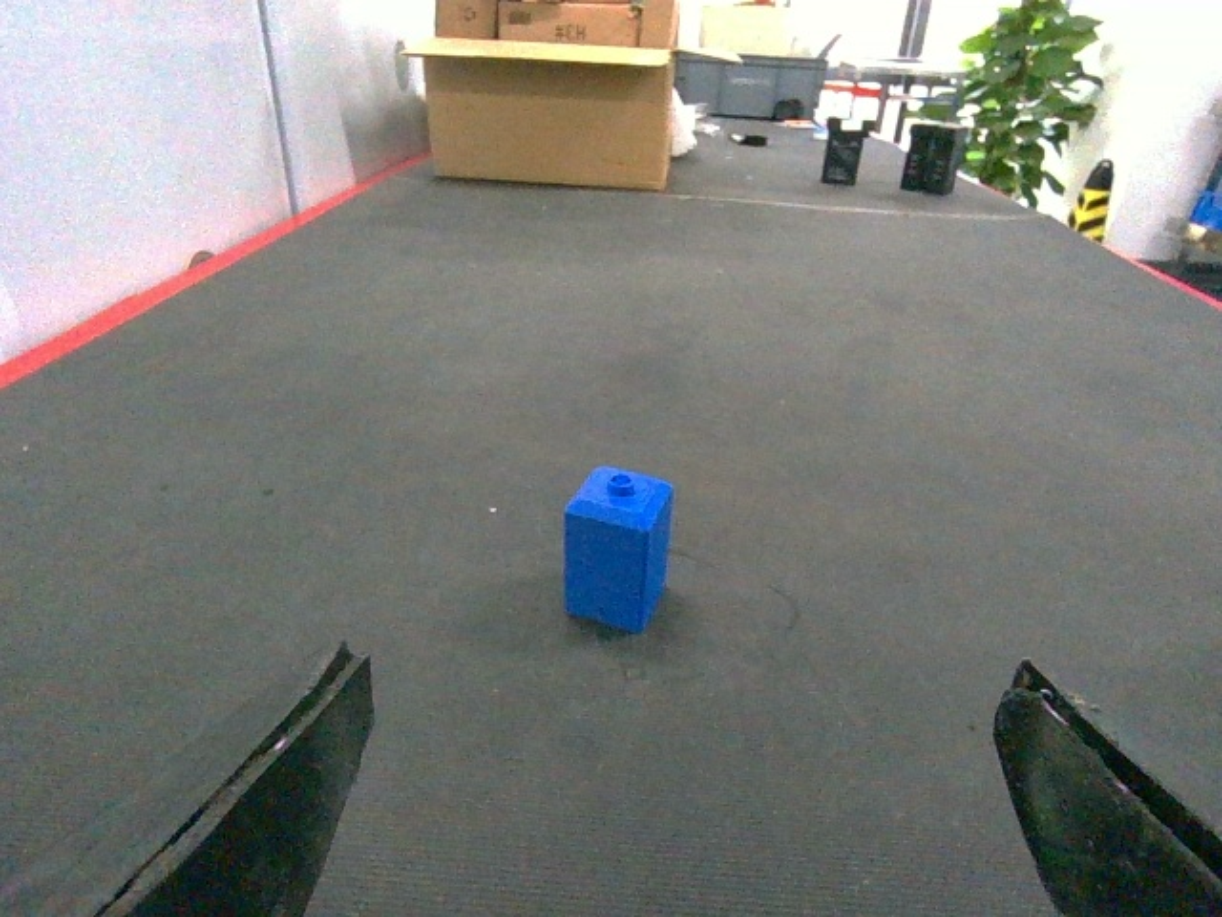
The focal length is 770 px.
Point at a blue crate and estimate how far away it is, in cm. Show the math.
Pixel: (617, 520)
Edge pixels: (609, 626), (621, 471)
Apparent size = √((621 − 609)² + (626 − 471)²) = 155 px
True size ≈ 8.1 cm
Distance = focal length × true size / apparent size = 770 × 8.1 / 155 = 40.2 cm
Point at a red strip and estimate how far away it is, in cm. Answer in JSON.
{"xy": [138, 304], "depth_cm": 81.1}
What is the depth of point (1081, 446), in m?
0.615
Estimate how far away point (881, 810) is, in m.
0.317
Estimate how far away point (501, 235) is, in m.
1.112
